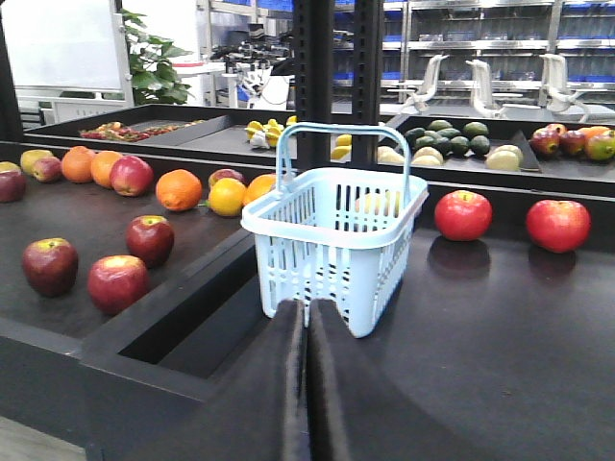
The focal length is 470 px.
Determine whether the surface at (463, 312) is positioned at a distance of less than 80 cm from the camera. Yes
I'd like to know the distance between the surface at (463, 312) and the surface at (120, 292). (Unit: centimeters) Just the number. 45.8
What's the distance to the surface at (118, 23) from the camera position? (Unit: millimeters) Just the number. 2008
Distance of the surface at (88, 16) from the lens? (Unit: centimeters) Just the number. 203.1
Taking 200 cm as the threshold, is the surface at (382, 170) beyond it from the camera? No
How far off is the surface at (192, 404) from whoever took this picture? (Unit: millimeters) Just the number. 401
